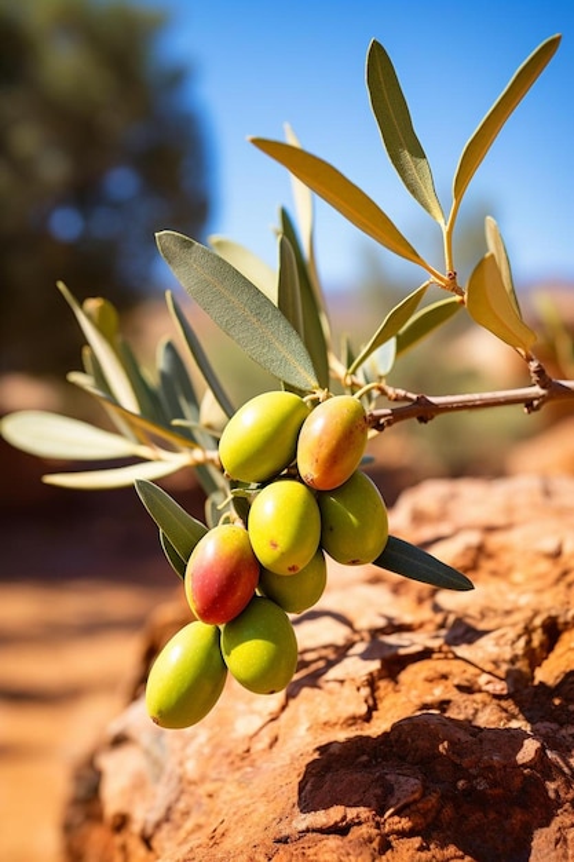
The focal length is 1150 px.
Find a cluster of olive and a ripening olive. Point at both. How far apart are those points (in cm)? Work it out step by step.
Cluster of olive: at (270, 551), depth ≈ 23.5 cm
Ripening olive: at (186, 676), depth ≈ 24.5 cm
Offset across the image ≈ 3.3 cm
Depth offset = 24.5 − 23.5 = 1.0 cm
Distance = √(offset across the image² + depth offset²) = √(3.3² + 1.0²) = 3.4 cm
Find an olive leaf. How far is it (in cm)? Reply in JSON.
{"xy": [498, 117], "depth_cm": 24.2}
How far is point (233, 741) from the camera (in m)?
0.325
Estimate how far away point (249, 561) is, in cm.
24.2
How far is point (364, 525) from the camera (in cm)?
24.2
